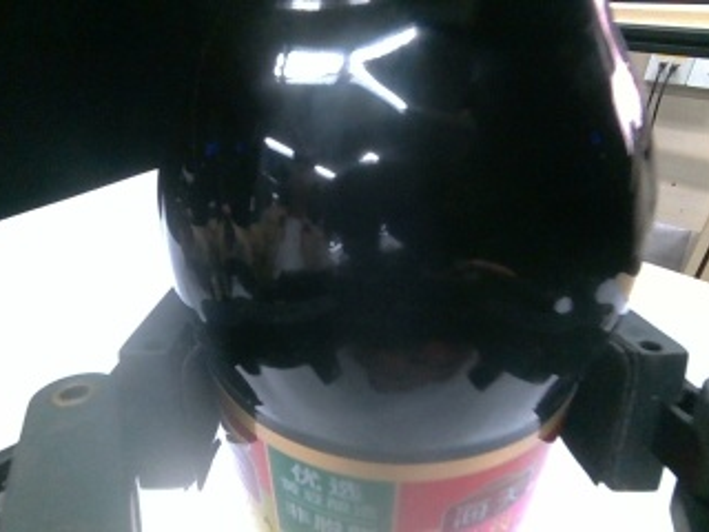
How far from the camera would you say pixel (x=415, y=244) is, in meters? Approx. 0.047 meters.
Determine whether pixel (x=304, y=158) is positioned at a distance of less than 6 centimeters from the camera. Yes.
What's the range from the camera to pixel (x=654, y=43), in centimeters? Approx. 96.8 centimeters.
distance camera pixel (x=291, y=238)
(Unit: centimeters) Approx. 4.8 centimeters.
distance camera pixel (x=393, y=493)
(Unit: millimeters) Approx. 65 millimeters.
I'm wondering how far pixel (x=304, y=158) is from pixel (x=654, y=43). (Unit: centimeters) Approx. 117.9 centimeters.
